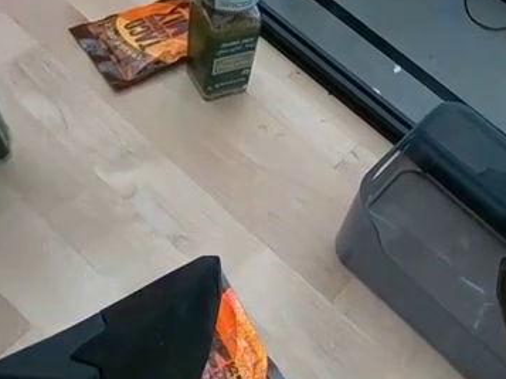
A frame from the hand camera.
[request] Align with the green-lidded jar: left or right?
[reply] left
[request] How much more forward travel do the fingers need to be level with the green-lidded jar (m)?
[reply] 0.256 m
